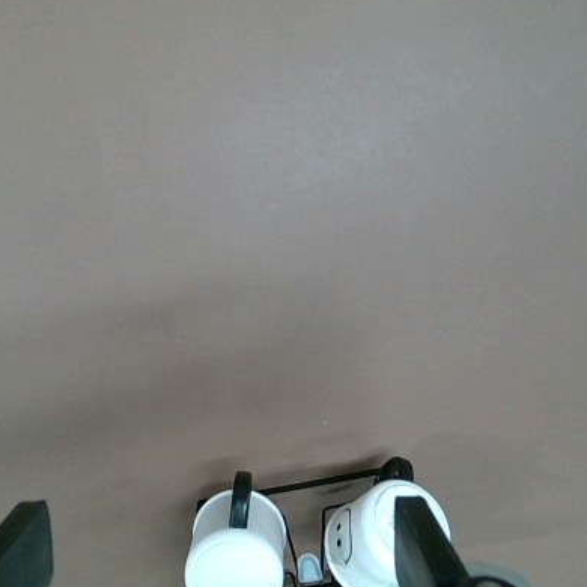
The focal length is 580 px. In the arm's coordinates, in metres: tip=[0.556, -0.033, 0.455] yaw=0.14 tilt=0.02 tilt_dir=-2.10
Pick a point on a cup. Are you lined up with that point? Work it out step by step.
Cup: pixel (234, 565)
Going straight down, the gripper lands at: (254, 294)
Offset right in the image ≈ -0.018 m
Offset up in the image ≈ -0.216 m
Image right, in the arm's axes = (cos(yaw), sin(yaw)) = (cos(0.14), sin(0.14)) = (0.990, 0.140)
Image up, in the arm's axes = (-sin(yaw), cos(yaw)) = (-0.140, 0.990)
Move = offset right × image right + offset up × image up = -0.018 × (0.990, 0.140) + (-0.216) × (-0.140, 0.990) = (0.012, -0.216) m
Goal = tip + move = (0.556, -0.033) + (0.012, -0.216) = (0.568, -0.249) m
Distance to move = √(0.012² + (-0.216)²) = 0.216 m
Lined up (within 0.02 m)? 0.216 ≥ 0.02, so no
